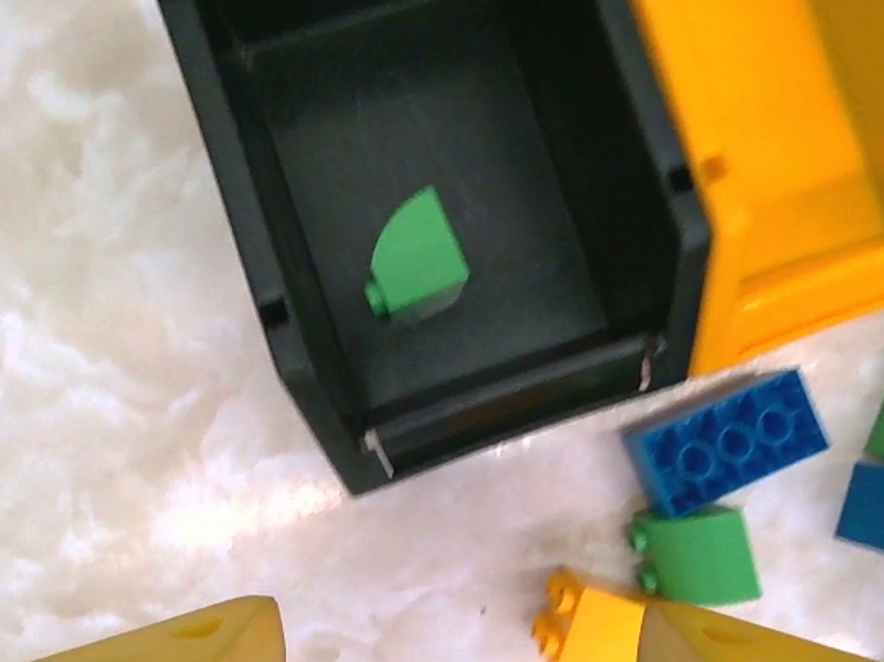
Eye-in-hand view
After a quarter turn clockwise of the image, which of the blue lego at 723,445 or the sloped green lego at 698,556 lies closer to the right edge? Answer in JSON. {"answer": "the blue lego"}
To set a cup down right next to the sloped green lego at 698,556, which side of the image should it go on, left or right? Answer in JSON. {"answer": "right"}
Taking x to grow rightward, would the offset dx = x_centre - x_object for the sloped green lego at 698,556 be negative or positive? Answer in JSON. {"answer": "negative"}
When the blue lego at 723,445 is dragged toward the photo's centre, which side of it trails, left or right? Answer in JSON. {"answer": "right"}
